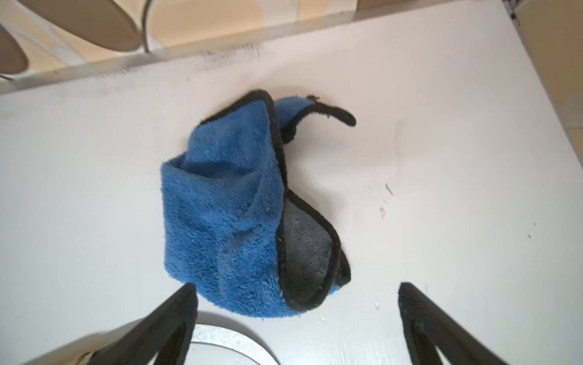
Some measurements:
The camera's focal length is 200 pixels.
How far is the blue microfibre rag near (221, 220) laterally from where the fingertips are in millimeters? Leave out the unit. Count right as positive.
=> -60
From the fingertips, how far forward (along the gripper axis) is the blue microfibre rag in millimeters? Leave out the unit.
=> 66
